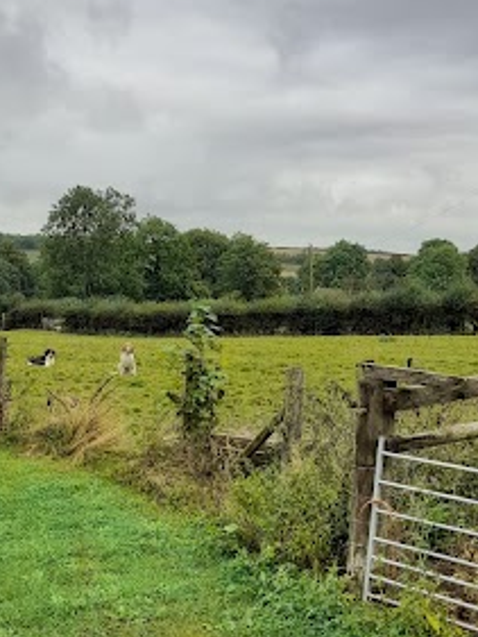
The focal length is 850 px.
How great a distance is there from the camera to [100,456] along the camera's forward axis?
37.1ft

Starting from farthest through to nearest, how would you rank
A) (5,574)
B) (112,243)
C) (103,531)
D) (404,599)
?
(112,243), (103,531), (5,574), (404,599)

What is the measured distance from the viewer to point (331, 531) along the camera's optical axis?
7.02m

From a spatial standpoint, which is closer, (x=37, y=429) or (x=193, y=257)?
(x=37, y=429)

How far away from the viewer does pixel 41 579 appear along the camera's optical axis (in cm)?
694

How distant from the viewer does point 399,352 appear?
1352 inches

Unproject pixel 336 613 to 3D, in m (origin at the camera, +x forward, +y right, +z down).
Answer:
(6.12, 0.72, 2.18)

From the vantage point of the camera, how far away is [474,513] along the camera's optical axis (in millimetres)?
7190

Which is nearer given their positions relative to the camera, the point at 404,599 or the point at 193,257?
the point at 404,599

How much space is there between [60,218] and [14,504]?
65.8 meters

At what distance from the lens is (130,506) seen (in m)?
9.40

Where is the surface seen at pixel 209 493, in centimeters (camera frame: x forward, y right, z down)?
(932, -33, 196)

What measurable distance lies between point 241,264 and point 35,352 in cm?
4187

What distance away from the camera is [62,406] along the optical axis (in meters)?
12.5

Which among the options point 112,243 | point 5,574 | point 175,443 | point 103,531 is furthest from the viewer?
point 112,243

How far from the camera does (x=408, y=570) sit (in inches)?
248

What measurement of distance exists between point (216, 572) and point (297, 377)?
2.27 meters

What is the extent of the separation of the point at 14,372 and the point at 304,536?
752 inches

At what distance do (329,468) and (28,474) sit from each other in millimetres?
4771

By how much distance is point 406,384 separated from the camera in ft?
21.1

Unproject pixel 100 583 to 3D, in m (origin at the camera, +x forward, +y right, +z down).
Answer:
(6.88, -1.17, 2.24)

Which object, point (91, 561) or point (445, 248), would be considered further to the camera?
point (445, 248)

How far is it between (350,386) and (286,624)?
52.0ft
